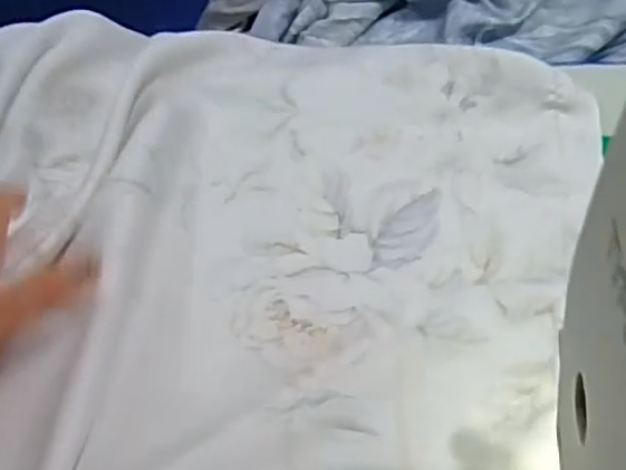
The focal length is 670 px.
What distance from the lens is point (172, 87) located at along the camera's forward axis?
43.9cm

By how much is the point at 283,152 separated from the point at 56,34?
0.215m

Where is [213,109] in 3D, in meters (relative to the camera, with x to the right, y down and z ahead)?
(-0.065, -0.079, 0.427)

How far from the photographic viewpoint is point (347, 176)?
0.398 m

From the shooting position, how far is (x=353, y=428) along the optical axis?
11.60 inches

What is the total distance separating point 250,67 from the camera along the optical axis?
0.455 meters

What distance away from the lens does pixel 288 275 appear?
0.358 meters

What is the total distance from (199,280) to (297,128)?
4.84 inches

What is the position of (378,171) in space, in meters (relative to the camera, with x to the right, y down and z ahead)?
(0.037, -0.037, 0.398)

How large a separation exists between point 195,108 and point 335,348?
191 mm

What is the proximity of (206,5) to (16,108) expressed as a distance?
254mm

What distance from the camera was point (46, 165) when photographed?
16.74 inches

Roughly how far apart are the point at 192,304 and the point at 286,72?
0.184 metres

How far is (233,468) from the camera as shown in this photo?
11.20 inches

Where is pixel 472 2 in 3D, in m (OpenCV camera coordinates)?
(0.121, -0.179, 0.540)

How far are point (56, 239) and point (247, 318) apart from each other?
0.111m

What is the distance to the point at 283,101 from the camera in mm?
432

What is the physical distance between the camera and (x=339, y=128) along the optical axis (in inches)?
16.46
